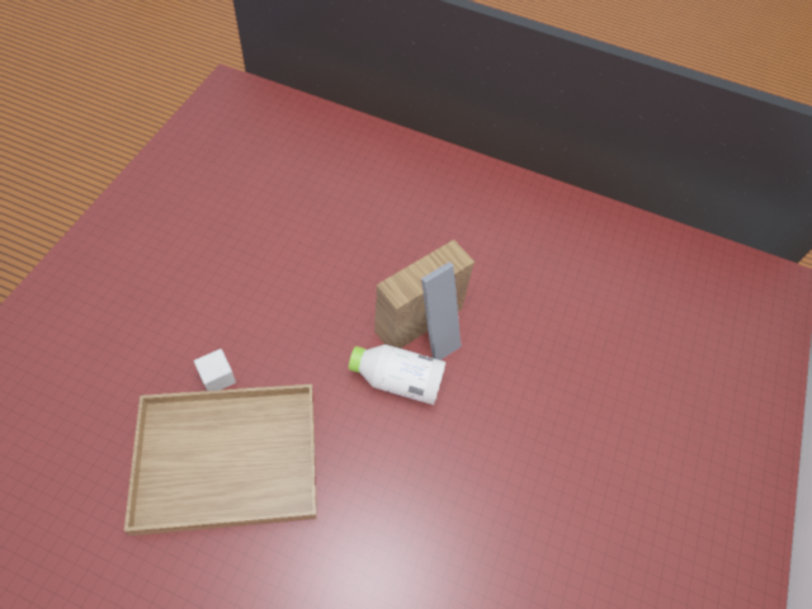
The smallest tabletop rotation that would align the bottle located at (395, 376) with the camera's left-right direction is 16 deg.
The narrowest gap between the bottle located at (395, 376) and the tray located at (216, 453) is 4.9 centimeters.
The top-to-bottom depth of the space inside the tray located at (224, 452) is 1.9 centimeters.
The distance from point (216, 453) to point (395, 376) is 23.0 centimeters.
